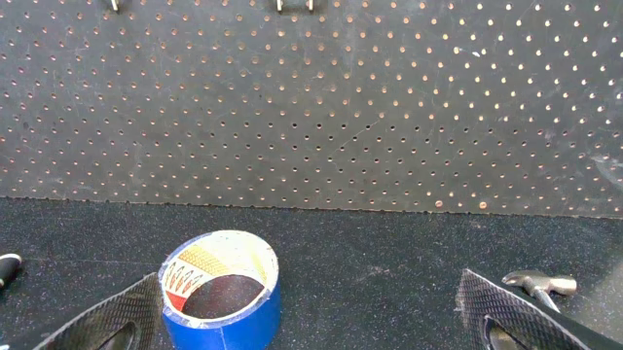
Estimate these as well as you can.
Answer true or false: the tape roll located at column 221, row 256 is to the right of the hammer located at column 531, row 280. false
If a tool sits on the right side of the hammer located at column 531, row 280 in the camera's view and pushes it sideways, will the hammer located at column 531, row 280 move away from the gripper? no
